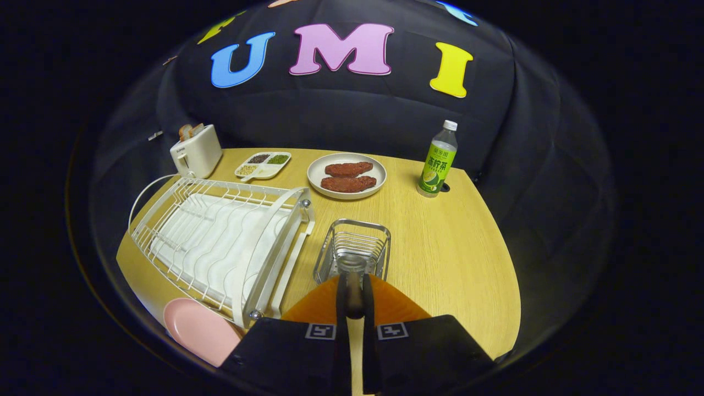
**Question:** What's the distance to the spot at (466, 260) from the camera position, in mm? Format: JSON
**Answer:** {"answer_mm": 274}

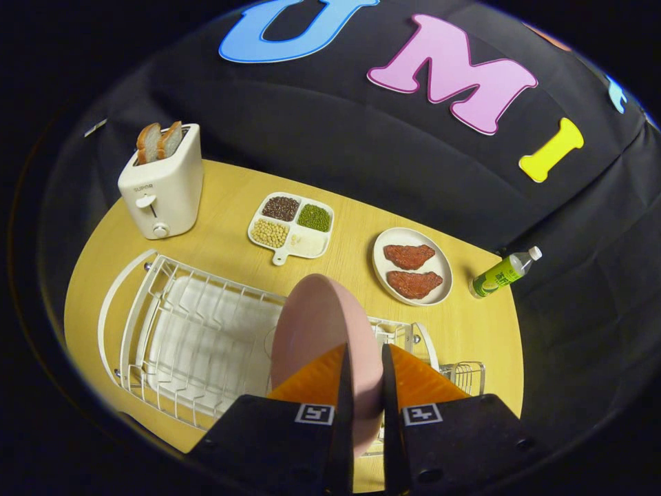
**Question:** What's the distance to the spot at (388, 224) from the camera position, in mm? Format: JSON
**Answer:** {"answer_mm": 533}

